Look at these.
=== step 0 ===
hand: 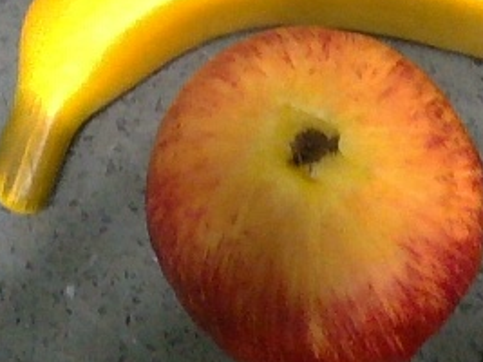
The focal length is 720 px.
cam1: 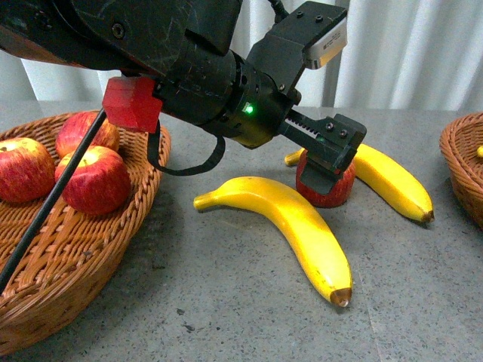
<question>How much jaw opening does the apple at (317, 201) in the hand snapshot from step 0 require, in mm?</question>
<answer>62 mm</answer>
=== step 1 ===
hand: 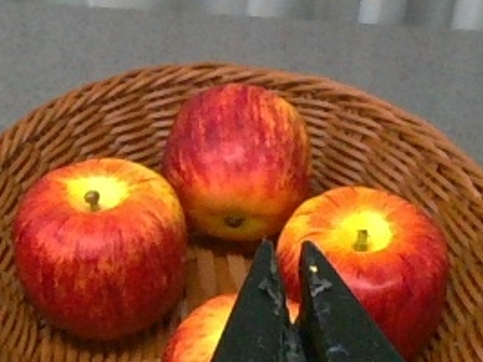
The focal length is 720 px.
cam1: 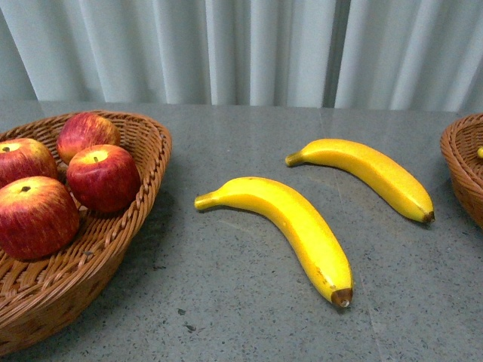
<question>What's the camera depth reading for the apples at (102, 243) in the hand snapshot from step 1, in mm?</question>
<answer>269 mm</answer>
